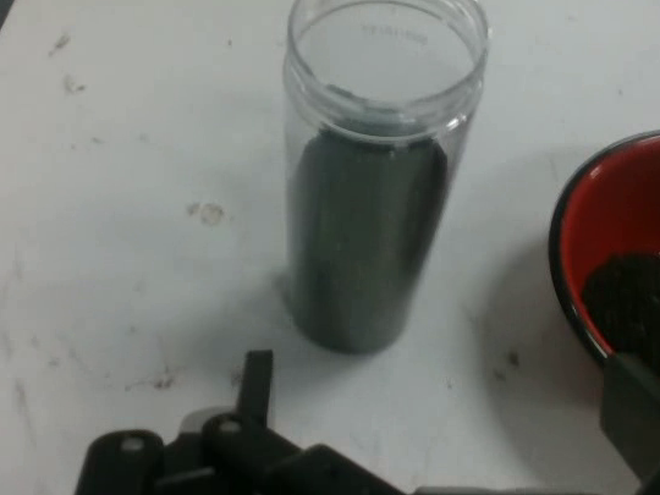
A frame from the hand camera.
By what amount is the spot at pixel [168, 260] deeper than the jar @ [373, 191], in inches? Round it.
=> Approx. 6 inches.
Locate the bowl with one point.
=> [641, 253]
